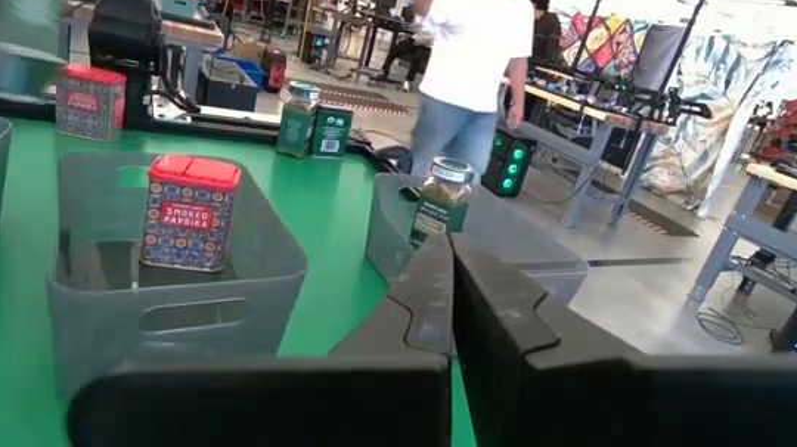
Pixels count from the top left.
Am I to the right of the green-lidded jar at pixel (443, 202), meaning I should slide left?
no
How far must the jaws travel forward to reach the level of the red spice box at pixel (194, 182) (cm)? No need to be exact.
Something like 24 centimeters.
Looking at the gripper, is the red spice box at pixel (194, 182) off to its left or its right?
From what I can see, left.
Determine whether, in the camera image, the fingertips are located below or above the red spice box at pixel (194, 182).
In the camera image, the fingertips are below the red spice box at pixel (194, 182).
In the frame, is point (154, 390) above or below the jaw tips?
Point (154, 390) appears below the jaw tips in the frame.
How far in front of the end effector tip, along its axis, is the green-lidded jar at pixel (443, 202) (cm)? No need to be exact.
I'd say 35 centimeters.
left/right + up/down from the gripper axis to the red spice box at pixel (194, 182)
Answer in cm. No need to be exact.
It's 16 centimeters to the left and 7 centimeters down in the gripper's frame.
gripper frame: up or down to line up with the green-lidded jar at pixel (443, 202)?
Move the gripper down.
